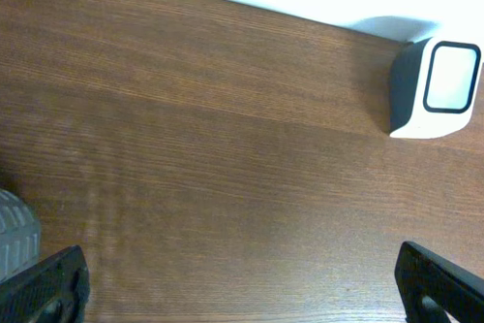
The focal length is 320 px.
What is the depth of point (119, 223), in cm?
36.0
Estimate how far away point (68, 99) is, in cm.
36.3
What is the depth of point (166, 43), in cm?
39.6
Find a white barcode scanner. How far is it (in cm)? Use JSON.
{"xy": [438, 63], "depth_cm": 38.1}
